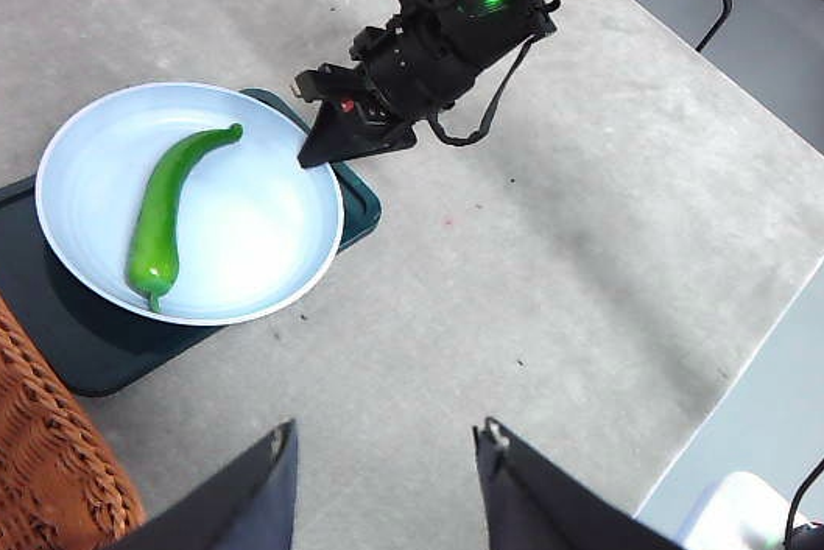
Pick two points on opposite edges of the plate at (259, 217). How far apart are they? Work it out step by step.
Actual size ~ 20.3 cm
Edges: (36, 204), (341, 204)
Size in pixels = 341 - 36 = 305 px
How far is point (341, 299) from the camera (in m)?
0.51
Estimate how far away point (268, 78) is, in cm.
61.5
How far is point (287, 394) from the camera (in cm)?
46.2
